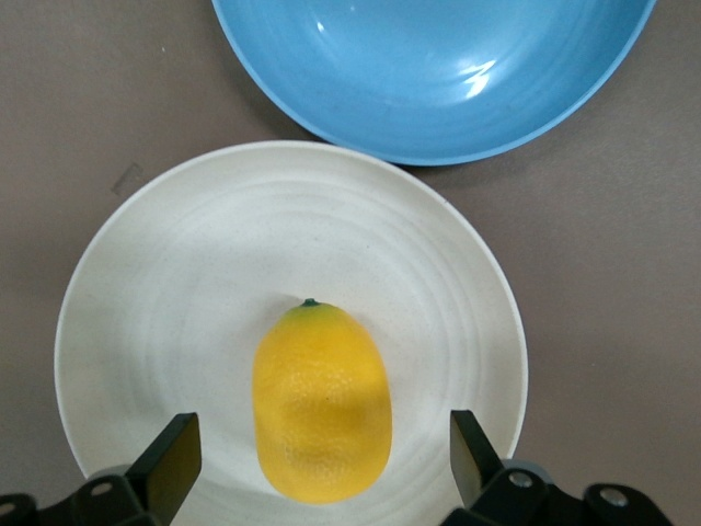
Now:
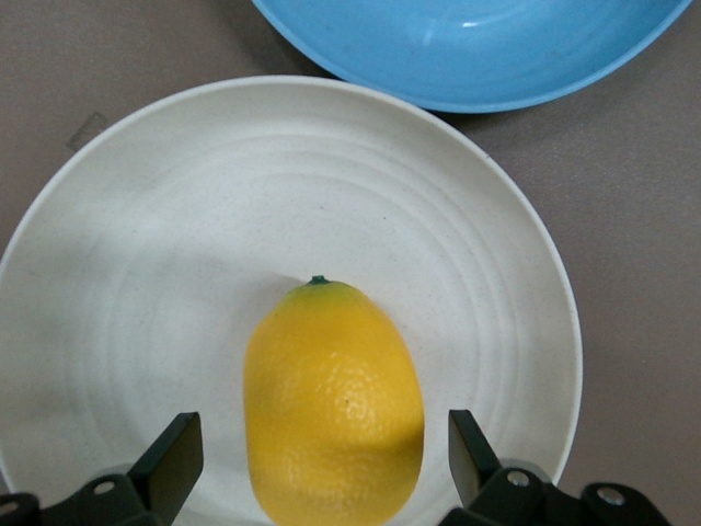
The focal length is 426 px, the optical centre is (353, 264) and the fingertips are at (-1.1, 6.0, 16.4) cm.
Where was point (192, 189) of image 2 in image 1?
[210, 225]
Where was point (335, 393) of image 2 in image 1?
[319, 392]
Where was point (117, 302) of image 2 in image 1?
[154, 317]
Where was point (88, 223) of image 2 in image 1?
[130, 255]
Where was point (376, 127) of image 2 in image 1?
[357, 176]
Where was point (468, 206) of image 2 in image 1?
[436, 237]
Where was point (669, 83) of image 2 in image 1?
[611, 128]
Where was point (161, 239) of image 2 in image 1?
[187, 266]
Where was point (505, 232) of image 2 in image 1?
[466, 260]
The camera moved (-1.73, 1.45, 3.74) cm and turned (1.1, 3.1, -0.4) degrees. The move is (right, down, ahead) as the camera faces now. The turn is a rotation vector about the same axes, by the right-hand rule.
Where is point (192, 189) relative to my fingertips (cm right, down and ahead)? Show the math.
Match in image 1: (210, 225)
Lens distortion: small
Without the rotation = (210, 225) rotated by (-1.1, -3.1, 0.4) degrees = (184, 231)
Parallax in y = 231 - 189 = 42 px
Pixels from centre = 231 - 264 = -33 px
Depth = (focal length * move down - pixels from centre * move ahead) / parallax = (426 * 1.45 - (-33) * 3.74) / 42 = (617.7 - (-123.42)) / 42 = 741.12 / 42 = 17.6 cm
Right of the camera = (x - centre x) * depth / focal length = (192 - 353) * 17.6 / 426 = -6.7 cm
Down from the camera = (y - centre y) * depth / focal length = (189 - 264) * 17.6 / 426 = -3.1 cm
Offset = (right, down, depth) - fingertips = (-6.7, -3.1, 17.6) - (-1.1, 6.0, 16.4) = (-5.6, -9.1, 1.2) cm
Is that point where the fingertips would close? no
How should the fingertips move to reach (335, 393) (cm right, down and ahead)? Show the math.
Match in image 1: (319, 392)
Lens distortion: small
Without the rotation = (319, 392) rotated by (-1.1, -3.1, 0.4) degrees = (294, 401)
Parallax in x = 294 - 335 = -41 px
Pixels from centre = 294 - 353 = -59 px
Depth = (focal length * move right - pixels from centre * move ahead) / parallax = (426 * (-1.73) - (-59) * 3.74) / (-41) = (-736.98 - (-220.66)) / (-41) = -516.32 / (-41) = 12.6 cm
Right of the camera = (x - centre x) * depth / focal length = (335 - 353) * 12.6 / 426 = -0.5 cm
Down from the camera = (y - centre y) * depth / focal length = (393 - 264) * 12.6 / 426 = 3.8 cm
Offset = (right, down, depth) - fingertips = (-0.5, 3.8, 12.6) - (-1.1, 6.0, 16.4) = (0.6, -2.2, -3.8) cm
Is that point where the fingertips would close? no
